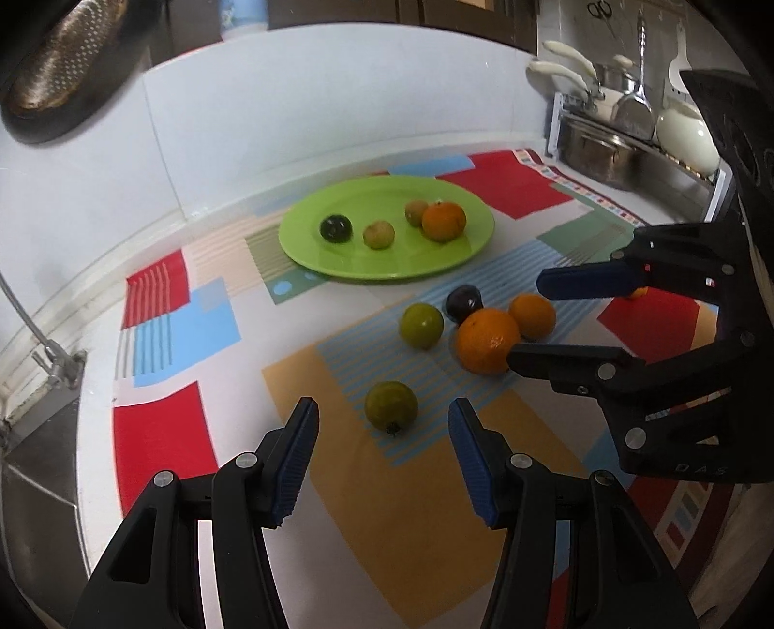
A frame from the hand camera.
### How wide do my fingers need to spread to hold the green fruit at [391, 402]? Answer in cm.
2.7

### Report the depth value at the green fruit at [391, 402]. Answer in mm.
144

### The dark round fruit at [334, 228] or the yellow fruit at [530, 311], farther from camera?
dark round fruit

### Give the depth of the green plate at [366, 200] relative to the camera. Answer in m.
0.333

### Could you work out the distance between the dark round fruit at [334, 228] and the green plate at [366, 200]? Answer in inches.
3.9

